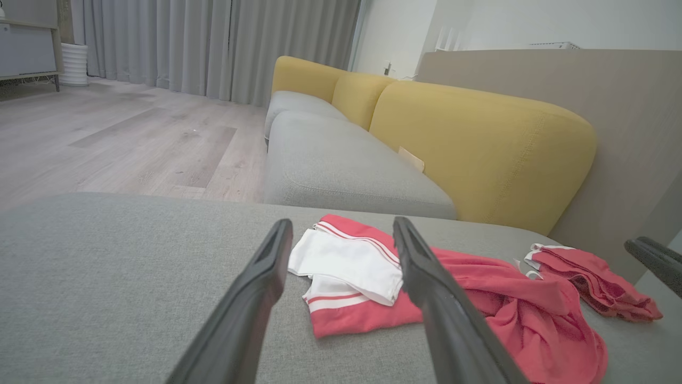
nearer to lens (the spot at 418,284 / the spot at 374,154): The spot at 418,284.
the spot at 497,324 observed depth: 0.274 m.
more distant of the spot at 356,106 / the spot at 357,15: The spot at 357,15.
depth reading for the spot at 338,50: 3.425 m.
